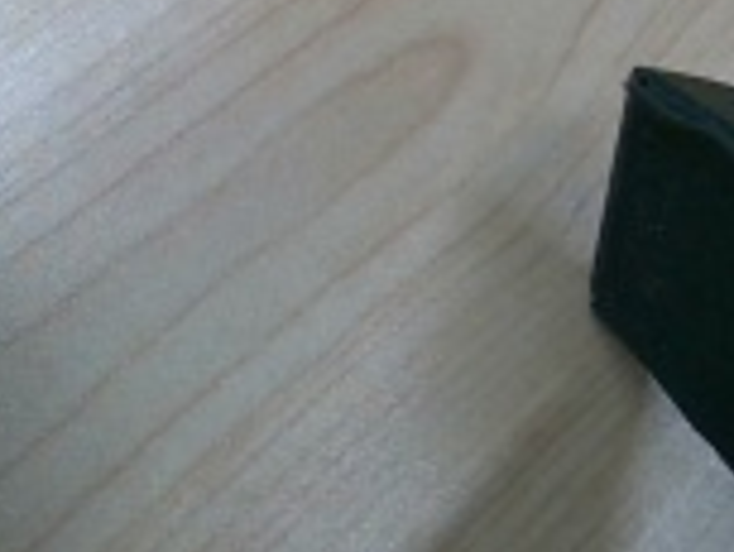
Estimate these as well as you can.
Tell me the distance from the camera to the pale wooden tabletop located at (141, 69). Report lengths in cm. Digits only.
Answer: 10.6
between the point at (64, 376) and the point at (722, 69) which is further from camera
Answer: point at (722, 69)
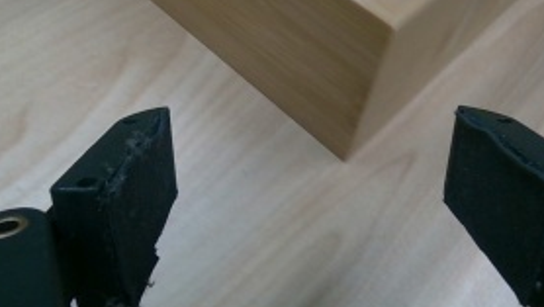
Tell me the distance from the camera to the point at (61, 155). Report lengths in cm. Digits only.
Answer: 17.0
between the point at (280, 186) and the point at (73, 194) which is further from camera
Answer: point at (280, 186)
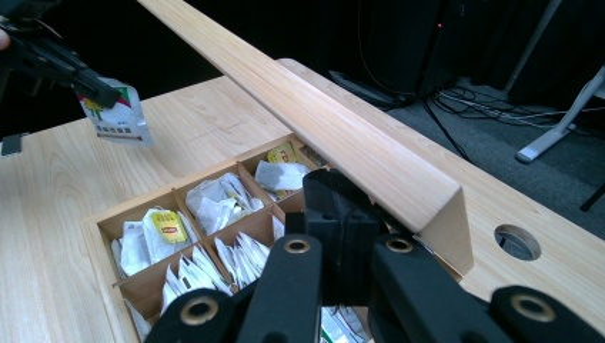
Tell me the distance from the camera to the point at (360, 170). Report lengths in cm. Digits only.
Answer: 8.1
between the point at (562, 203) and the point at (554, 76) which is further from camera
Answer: point at (554, 76)
